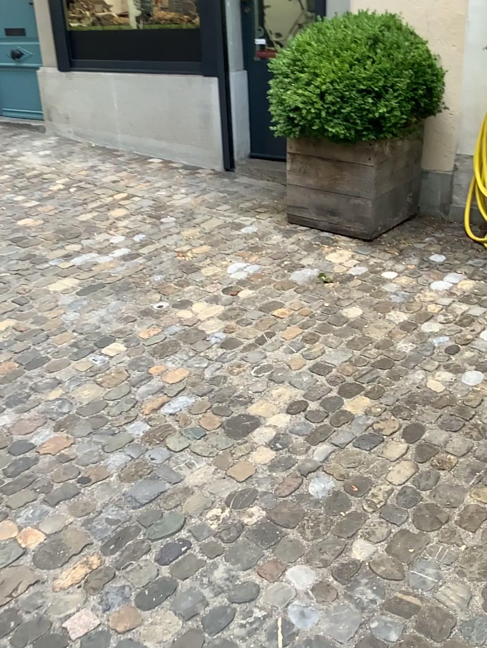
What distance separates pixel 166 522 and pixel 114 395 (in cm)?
73

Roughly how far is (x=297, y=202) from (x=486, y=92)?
4.01 ft

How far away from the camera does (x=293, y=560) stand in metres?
1.98

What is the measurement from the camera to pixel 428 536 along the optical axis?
2.04 m

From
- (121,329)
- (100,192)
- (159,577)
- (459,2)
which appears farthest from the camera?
(100,192)

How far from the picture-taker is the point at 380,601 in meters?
1.84

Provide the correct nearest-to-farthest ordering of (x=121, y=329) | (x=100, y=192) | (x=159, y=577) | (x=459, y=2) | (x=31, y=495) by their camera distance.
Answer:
(x=159, y=577) → (x=31, y=495) → (x=121, y=329) → (x=459, y=2) → (x=100, y=192)

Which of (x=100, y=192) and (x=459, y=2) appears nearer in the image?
(x=459, y=2)

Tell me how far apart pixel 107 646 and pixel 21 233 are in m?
3.05

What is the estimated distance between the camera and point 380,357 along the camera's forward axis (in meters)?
2.97

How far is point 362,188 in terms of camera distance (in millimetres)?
3975

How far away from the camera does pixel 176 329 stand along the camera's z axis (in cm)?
320

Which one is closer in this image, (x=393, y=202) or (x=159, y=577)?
(x=159, y=577)

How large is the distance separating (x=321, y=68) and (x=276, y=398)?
191 cm

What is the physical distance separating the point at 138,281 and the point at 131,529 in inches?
69.8

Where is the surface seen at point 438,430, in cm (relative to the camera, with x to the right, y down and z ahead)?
(67, 36, 251)

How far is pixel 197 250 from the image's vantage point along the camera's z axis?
13.2 ft

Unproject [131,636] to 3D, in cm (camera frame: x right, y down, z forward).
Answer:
(-27, 75, 177)

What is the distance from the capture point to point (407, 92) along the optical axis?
12.2 ft

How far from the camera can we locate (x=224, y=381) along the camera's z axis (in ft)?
9.23

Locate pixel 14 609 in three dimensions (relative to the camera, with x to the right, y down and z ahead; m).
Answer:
(-0.57, 0.72, 1.85)

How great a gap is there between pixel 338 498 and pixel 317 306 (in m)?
1.34
